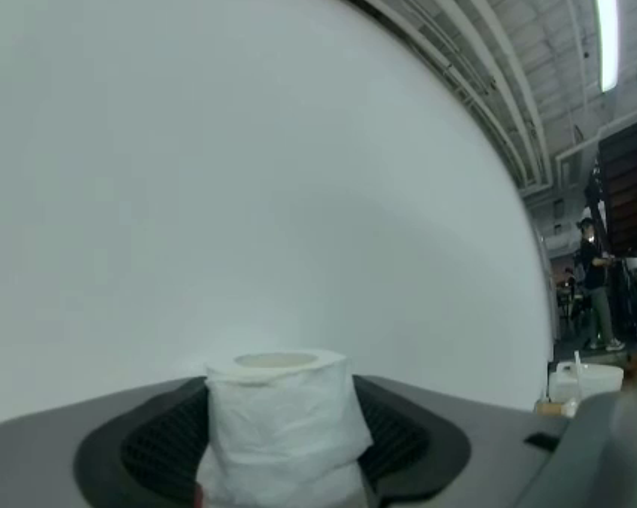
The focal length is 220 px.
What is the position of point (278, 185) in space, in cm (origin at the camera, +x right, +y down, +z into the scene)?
(-2.3, -4.0, 12.7)

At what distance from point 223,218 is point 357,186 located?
0.11m

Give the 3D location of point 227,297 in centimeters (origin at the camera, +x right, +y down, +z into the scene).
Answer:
(-4.0, 1.9, 9.3)

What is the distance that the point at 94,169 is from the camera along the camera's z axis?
6.9 cm

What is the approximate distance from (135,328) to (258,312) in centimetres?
5.4

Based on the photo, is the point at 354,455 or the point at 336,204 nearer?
the point at 354,455

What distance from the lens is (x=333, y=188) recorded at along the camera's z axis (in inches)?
6.07

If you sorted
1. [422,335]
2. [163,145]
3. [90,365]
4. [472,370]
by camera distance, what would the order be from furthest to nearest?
[472,370], [422,335], [163,145], [90,365]

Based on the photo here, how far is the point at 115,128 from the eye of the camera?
78 millimetres

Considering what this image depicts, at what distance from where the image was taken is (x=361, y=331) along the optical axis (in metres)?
0.13

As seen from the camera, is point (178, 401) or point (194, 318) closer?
point (178, 401)

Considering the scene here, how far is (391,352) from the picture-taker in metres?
0.15

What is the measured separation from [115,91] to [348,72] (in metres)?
0.24

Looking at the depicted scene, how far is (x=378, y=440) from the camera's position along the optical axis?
0.07m

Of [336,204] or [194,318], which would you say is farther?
[336,204]

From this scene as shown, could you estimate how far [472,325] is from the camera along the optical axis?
233 mm

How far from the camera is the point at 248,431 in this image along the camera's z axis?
60 millimetres

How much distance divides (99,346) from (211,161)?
102 millimetres

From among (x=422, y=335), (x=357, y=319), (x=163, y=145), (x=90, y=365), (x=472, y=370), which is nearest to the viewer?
(x=90, y=365)

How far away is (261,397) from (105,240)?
88 mm

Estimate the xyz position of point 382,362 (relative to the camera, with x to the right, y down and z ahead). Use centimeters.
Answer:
(4.4, 7.1, 13.9)

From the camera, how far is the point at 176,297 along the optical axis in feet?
0.26

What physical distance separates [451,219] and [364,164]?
5.54 inches
